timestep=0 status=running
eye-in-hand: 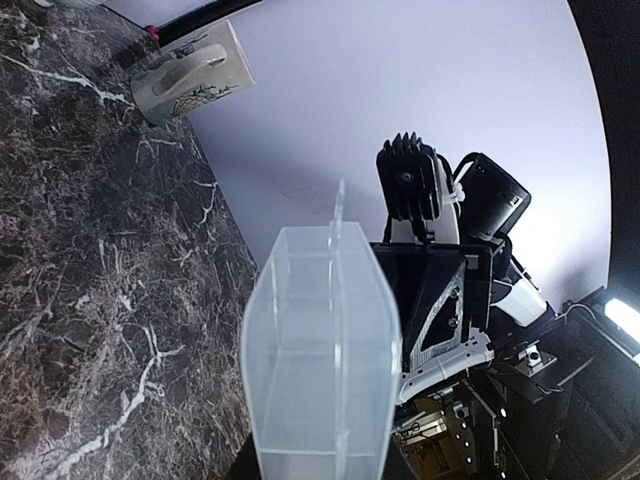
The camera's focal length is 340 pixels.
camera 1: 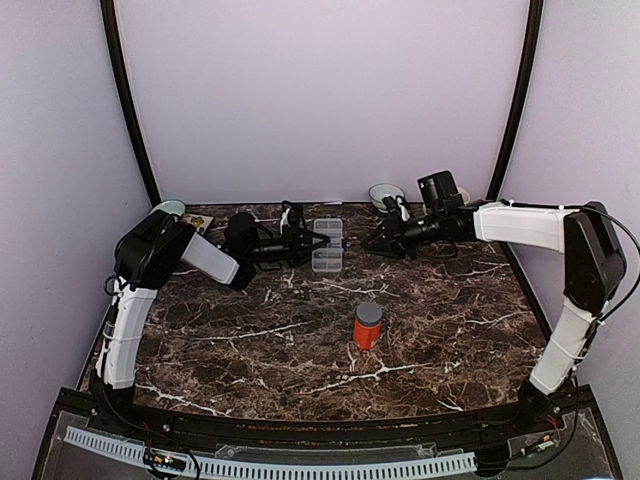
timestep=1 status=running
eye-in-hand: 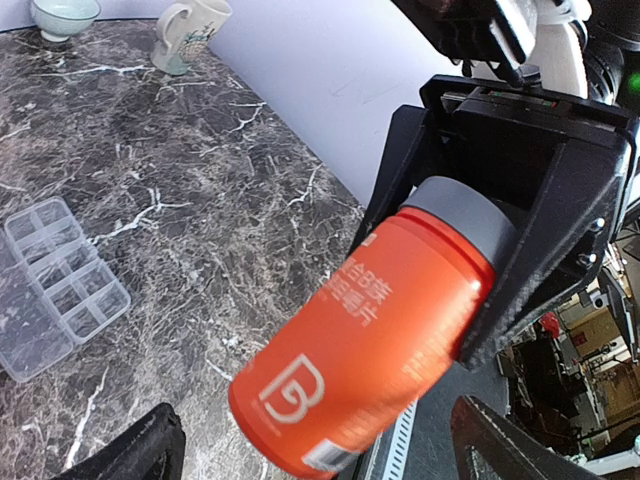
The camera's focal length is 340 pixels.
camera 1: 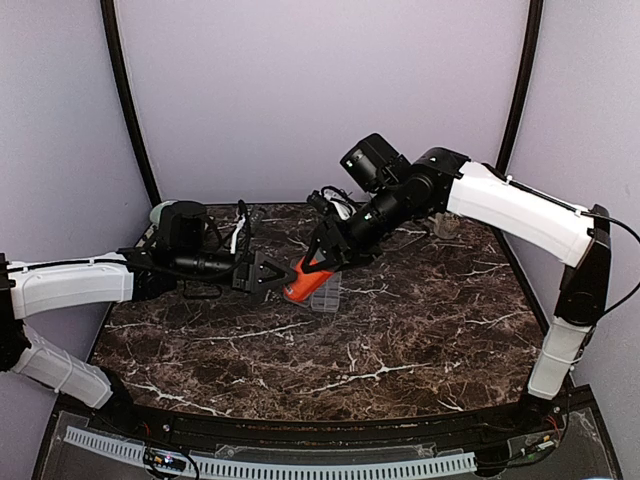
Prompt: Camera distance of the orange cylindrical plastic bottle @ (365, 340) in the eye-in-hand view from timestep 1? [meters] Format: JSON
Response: {"value_m": 0.092}

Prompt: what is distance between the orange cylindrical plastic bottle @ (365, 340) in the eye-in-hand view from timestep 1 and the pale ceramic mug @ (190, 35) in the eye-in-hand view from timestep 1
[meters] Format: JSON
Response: {"value_m": 0.530}

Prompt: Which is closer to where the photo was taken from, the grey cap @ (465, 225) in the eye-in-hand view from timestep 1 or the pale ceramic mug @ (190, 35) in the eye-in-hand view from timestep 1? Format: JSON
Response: {"value": "grey cap"}

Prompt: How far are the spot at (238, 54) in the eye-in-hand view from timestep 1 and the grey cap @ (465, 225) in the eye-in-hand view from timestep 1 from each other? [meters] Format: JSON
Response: {"value_m": 0.777}

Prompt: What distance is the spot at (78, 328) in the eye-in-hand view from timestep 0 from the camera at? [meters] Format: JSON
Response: {"value_m": 0.168}

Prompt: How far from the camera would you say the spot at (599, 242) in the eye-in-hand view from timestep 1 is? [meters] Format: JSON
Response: {"value_m": 0.090}

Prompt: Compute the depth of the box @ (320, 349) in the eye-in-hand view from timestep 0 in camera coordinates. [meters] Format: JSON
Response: {"value_m": 0.054}

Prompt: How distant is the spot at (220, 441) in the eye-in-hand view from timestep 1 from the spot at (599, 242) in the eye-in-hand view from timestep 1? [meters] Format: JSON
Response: {"value_m": 0.311}

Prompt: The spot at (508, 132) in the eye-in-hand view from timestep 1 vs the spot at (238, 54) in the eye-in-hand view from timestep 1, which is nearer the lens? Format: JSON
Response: {"value": "spot at (508, 132) in the eye-in-hand view from timestep 1"}

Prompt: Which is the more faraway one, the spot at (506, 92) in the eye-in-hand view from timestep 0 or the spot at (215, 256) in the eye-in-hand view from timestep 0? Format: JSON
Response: {"value": "spot at (506, 92) in the eye-in-hand view from timestep 0"}

